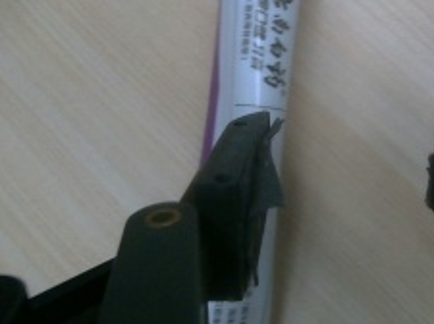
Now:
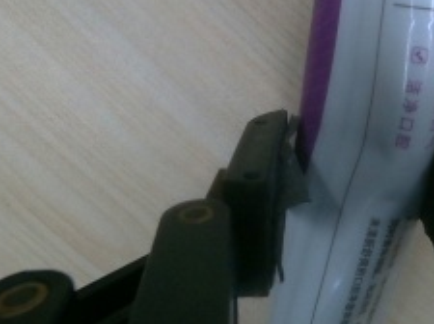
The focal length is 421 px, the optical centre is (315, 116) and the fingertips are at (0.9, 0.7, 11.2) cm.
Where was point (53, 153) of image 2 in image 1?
[23, 232]
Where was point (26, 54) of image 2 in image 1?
[19, 157]
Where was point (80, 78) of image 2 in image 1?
[53, 171]
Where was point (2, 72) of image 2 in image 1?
out of view
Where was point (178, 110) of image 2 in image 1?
[119, 194]
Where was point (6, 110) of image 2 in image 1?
out of view
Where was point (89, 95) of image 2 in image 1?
[58, 185]
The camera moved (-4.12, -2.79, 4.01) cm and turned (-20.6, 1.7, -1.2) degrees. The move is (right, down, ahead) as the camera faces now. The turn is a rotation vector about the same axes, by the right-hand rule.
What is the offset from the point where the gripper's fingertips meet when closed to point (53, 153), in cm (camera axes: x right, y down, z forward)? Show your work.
In image 1: (23, 232)
Lens distortion: small
Without the rotation = (23, 232) rotated by (20.6, -1.7, 1.2) degrees = (12, 72)
Shift in y = 72 - 153 = -81 px
Pixels from centre = 72 - 116 = -44 px
Depth = (focal length × move down - pixels from centre × move ahead) / shift = (421 × (-2.79) - (-44) × 4.01) / (-81) = (-1174.59 - (-176.44)) / (-81) = -998.15 / (-81) = 12.3 cm
Right of the camera = (x - centre x) × depth / focal length = (53 - 315) × 12.3 / 421 = -7.7 cm
Down from the camera = (y - centre y) × depth / focal length = (153 - 116) × 12.3 / 421 = 1.1 cm
From the fingertips = (right, down, depth) - fingertips = (-7.7, 1.1, 12.3) - (0.9, 0.7, 11.2) = (-8.6, 0.4, 1.1) cm
Would closing now pinch that exact spot? no
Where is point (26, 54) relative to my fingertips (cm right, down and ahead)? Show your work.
In image 1: (19, 157)
Lens distortion: small
Without the rotation = (19, 157) rotated by (20.6, -1.7, 1.2) degrees = (-10, -5)
Shift in y = -5 - 54 = -59 px
Pixels from centre = -5 - 116 = -121 px
Depth = (focal length × move down - pixels from centre × move ahead) / shift = (421 × (-2.79) - (-121) × 4.01) / (-59) = (-1174.59 - (-485.21)) / (-59) = -689.38 / (-59) = 11.7 cm
Right of the camera = (x - centre x) × depth / focal length = (26 - 315) × 11.7 / 421 = -8.0 cm
Down from the camera = (y - centre y) × depth / focal length = (54 - 116) × 11.7 / 421 = -1.7 cm
From the fingertips = (right, down, depth) - fingertips = (-8.0, -1.7, 11.7) - (0.9, 0.7, 11.2) = (-8.9, -2.4, 0.5) cm
Would closing now pinch that exact spot? no
